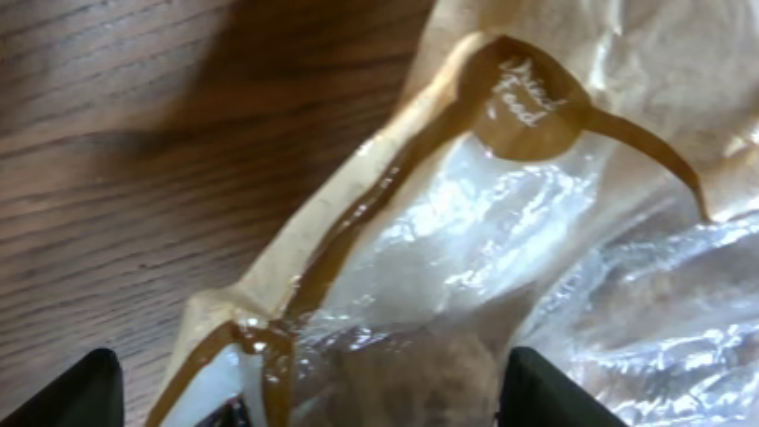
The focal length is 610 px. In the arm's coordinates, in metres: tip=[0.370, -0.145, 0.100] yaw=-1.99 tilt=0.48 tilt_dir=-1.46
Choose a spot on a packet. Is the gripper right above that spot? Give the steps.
Packet: at (728, 103)
Spot straight below the gripper: (157, 203)
Gap right in the image ≈ 0.284 m
Gap up in the image ≈ 0.021 m
Image right, in the arm's axes = (cos(yaw), sin(yaw)) = (cos(-1.99), sin(-1.99)) = (-0.407, -0.913)
Image up, in the arm's axes = (-sin(yaw), cos(yaw)) = (0.913, -0.407)
Move = gap right * image right + gap up * image up = 0.284 * (-0.407, -0.913) + 0.021 * (0.913, -0.407) = (-0.096, -0.268) m
Goal = tip + move = (0.370, -0.145) + (-0.096, -0.268) = (0.274, -0.413) m
Distance to move = sqrt((-0.096)^2 + (-0.268)^2) = 0.285 m
Lined up (within 0.02 m)? 0.285 >= 0.02, so no
